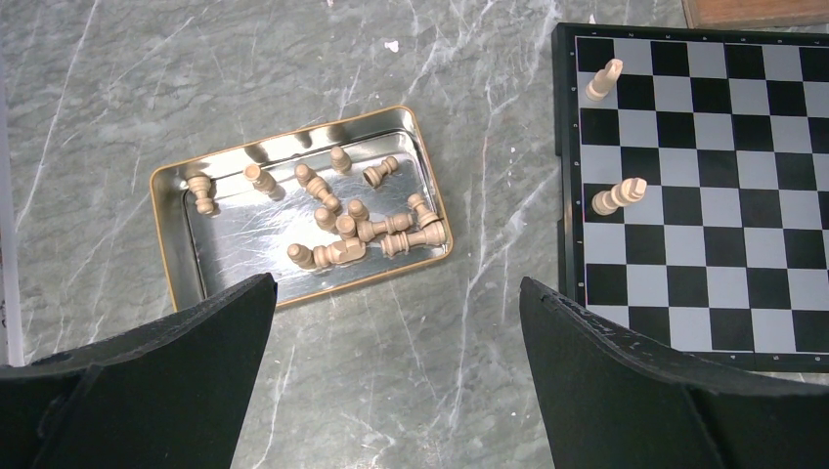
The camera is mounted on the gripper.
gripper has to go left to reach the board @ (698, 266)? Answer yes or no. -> no
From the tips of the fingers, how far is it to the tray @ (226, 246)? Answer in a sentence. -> The tray @ (226, 246) is located 22.8 cm from the end effector's fingertips.
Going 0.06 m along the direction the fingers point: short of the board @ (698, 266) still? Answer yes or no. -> yes
